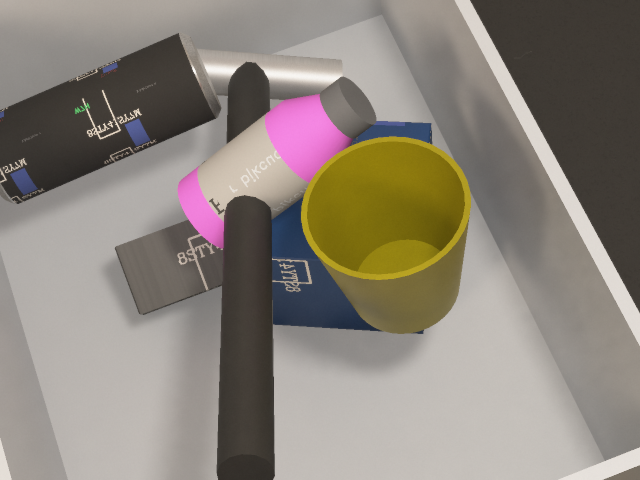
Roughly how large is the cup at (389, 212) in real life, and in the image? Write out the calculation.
Real size ≈ 9.8 cm
Opposite edges: (344, 149), (454, 303)
Apparent size = sqrt((454 - 344)^2 + (303 - 149)^2) = 189 px
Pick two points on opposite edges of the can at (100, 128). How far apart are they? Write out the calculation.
Real size ≈ 5.2 cm
Opposite edges: (78, 76), (115, 161)
Apparent size = sqrt((115 - 78)^2 + (161 - 76)^2) = 93 px
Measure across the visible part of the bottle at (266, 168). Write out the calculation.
Real size ≈ 11.4 cm
Opposite edges: (194, 225), (363, 93)
Apparent size = sqrt((363 - 194)^2 + (225 - 93)^2) = 214 px
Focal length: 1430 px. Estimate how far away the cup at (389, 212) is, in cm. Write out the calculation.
Distance from the camera = focal length * real size / apparent size = 1430 * 9.8 / 189 = 74.1 cm
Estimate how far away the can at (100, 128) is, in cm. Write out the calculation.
Distance from the camera = focal length * real size / apparent size = 1430 * 5.2 / 93 = 80.0 cm
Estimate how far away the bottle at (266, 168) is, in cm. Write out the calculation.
Distance from the camera = focal length * real size / apparent size = 1430 * 11.4 / 214 = 76.2 cm
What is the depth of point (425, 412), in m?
0.82
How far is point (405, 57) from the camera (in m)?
0.93
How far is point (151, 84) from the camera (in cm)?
79.3
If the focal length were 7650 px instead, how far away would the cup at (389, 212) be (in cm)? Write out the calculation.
Distance from the camera = focal length * real size / apparent size = 7650 * 9.8 / 189 = 396.7 cm
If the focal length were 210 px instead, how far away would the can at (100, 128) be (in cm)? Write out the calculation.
Distance from the camera = focal length * real size / apparent size = 210 * 5.2 / 93 = 11.7 cm
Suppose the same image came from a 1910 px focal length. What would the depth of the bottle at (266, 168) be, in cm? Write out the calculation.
Distance from the camera = focal length * real size / apparent size = 1910 * 11.4 / 214 = 101.7 cm
